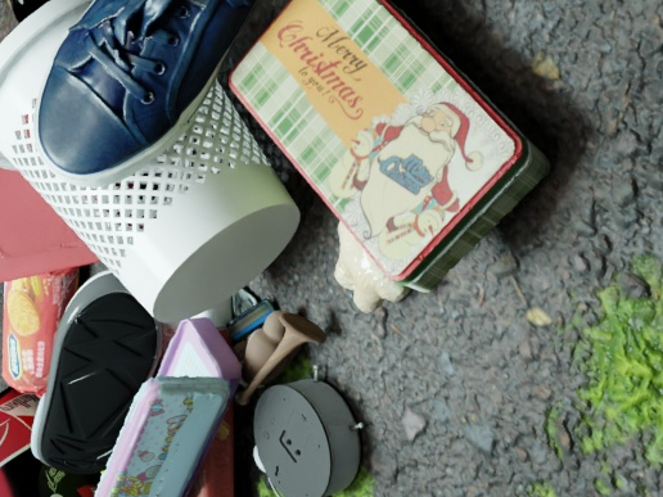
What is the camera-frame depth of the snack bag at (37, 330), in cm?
121.1
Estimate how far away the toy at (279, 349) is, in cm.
91.5
